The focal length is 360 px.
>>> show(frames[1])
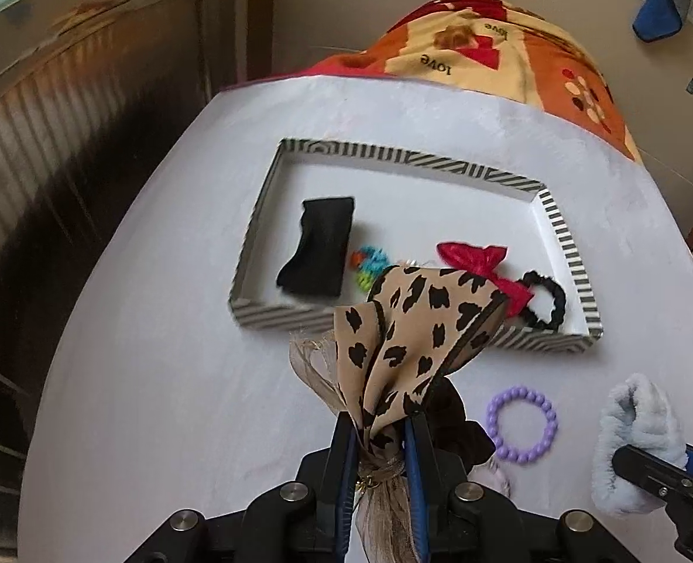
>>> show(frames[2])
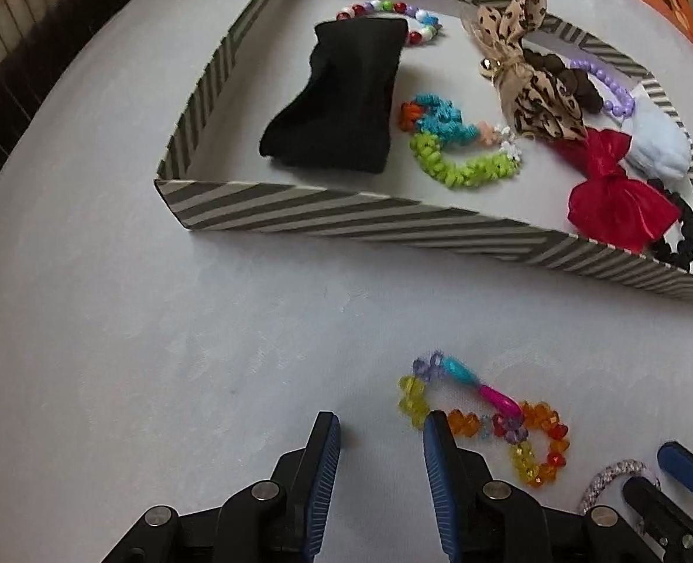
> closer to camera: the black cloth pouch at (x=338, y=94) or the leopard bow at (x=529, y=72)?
The black cloth pouch
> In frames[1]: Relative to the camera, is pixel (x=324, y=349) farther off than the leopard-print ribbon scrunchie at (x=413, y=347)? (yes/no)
Yes
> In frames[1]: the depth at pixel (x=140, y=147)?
About 481 millimetres
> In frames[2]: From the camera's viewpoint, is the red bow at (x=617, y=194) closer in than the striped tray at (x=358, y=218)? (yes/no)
No
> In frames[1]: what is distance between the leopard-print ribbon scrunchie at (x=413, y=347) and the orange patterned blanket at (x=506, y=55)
About 634 millimetres
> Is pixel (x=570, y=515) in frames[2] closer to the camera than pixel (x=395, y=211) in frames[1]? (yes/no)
Yes
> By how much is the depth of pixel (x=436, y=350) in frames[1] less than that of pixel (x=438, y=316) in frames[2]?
38 millimetres
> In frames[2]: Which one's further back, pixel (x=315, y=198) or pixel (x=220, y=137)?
Pixel (x=220, y=137)
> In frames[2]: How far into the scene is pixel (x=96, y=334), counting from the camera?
About 127 millimetres
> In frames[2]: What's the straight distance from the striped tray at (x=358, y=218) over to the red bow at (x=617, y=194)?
About 146 millimetres
